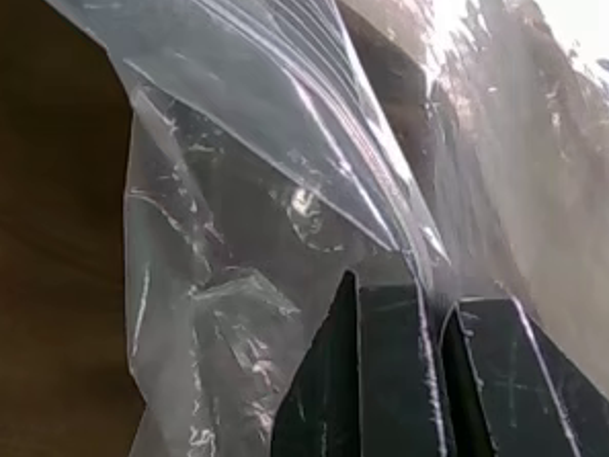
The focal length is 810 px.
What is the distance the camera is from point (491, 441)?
0.066 metres

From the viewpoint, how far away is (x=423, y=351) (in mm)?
78

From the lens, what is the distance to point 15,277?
5.12 inches

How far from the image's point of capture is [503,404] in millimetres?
70

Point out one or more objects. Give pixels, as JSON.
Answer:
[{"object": "bag", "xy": [247, 76]}]

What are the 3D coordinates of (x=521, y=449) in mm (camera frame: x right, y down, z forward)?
(18, 19, 66)

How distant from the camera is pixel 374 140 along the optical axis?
0.384ft

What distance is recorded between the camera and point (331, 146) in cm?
11.3

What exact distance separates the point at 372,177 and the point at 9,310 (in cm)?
6.1

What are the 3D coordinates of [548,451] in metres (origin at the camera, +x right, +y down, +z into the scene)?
(0.020, 0.019, 0.066)

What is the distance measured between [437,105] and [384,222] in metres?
0.040

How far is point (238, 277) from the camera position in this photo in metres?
0.124

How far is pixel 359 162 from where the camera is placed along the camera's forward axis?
0.113 m
